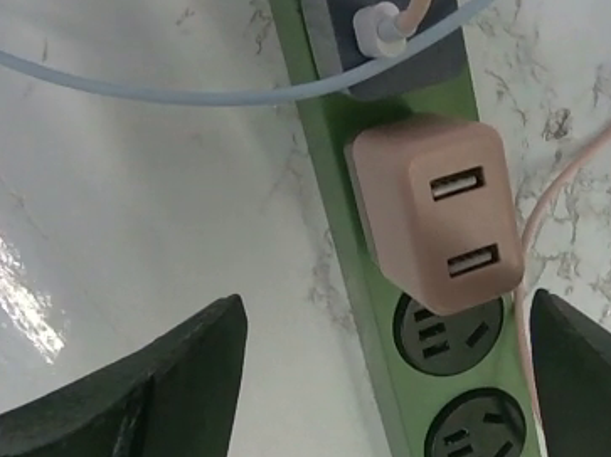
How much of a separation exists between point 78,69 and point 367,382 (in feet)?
0.442

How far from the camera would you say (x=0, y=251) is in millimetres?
195

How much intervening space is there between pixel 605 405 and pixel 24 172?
161 mm

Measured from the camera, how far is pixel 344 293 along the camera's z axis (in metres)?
0.221

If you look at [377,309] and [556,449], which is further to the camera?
[377,309]

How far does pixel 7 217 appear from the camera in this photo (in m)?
0.193

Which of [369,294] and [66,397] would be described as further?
[369,294]

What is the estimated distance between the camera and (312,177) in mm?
210

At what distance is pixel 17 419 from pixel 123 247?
118 millimetres

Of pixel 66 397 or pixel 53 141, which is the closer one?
pixel 66 397

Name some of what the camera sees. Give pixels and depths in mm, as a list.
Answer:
- pink block plug [438,229]: 139 mm
- grey plug [381,27]: 129 mm

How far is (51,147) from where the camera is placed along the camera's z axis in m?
0.192

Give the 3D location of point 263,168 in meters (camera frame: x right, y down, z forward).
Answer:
(-0.012, -0.018, 0.206)

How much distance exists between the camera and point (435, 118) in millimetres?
161

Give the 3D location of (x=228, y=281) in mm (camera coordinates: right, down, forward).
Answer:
(-24, 17, 211)

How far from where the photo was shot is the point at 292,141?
0.676ft

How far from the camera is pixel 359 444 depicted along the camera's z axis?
235 mm

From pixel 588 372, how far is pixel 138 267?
0.461 ft
